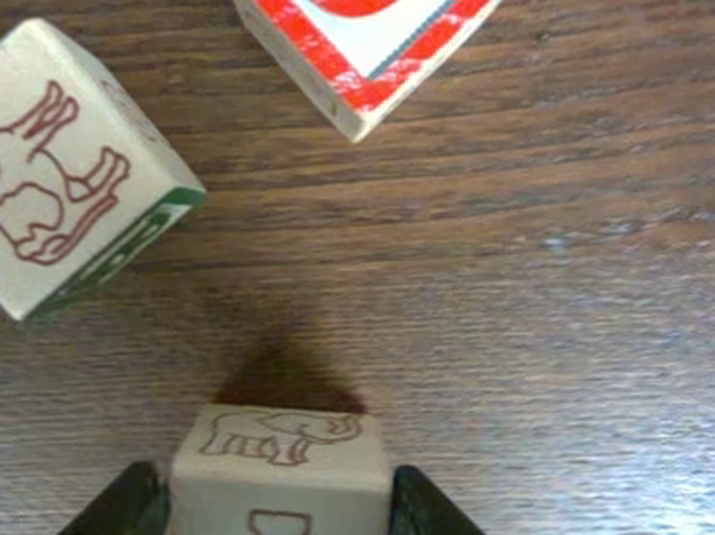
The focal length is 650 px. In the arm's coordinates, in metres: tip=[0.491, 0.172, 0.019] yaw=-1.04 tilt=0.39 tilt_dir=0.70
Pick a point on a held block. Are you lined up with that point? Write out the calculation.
Held block: at (277, 503)
Going straight down, the gripper lands at: (269, 497)
Offset right in the image ~ 0.001 m
Offset up in the image ~ 0.002 m
Image right, in the arm's axes = (cos(yaw), sin(yaw)) = (cos(-1.04), sin(-1.04)) = (0.506, -0.862)
Image up, in the arm's axes = (-sin(yaw), cos(yaw)) = (0.862, 0.506)
Move = offset right * image right + offset up * image up = 0.001 * (0.506, -0.862) + 0.002 * (0.862, 0.506) = (0.002, 0.000) m
Target = tip + move = (0.491, 0.172) + (0.002, 0.000) = (0.493, 0.172) m
Length of the move = sqrt(0.002**2 + 0.000**2) = 0.002 m
Lined up (within 0.02 m)? 0.002 < 0.02, so yes
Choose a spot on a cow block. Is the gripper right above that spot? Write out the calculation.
Cow block: at (41, 165)
Going straight down, the gripper lands at: (269, 497)
Offset right in the image ~ -0.031 m
Offset up in the image ~ 0.047 m
Image right, in the arm's axes = (cos(yaw), sin(yaw)) = (cos(-1.04), sin(-1.04)) = (0.506, -0.862)
Image up, in the arm's axes = (-sin(yaw), cos(yaw)) = (0.862, 0.506)
Move = offset right * image right + offset up * image up = -0.031 * (0.506, -0.862) + 0.047 * (0.862, 0.506) = (0.025, 0.051) m
Target = tip + move = (0.491, 0.172) + (0.025, 0.051) = (0.516, 0.223) m
Length of the move = sqrt(0.025**2 + 0.051**2) = 0.057 m
Lined up (within 0.02 m)? 0.057 >= 0.02, so no
